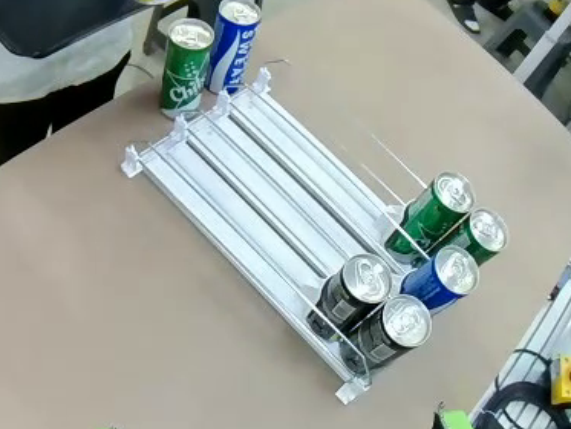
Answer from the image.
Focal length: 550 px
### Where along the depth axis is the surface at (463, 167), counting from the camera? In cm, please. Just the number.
80.7

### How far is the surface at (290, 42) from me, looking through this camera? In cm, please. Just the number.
84.0

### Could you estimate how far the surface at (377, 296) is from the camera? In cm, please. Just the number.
51.1

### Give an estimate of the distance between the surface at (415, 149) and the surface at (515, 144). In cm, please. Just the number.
21.1

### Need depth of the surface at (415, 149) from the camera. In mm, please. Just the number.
795

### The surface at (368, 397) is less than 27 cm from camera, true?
No

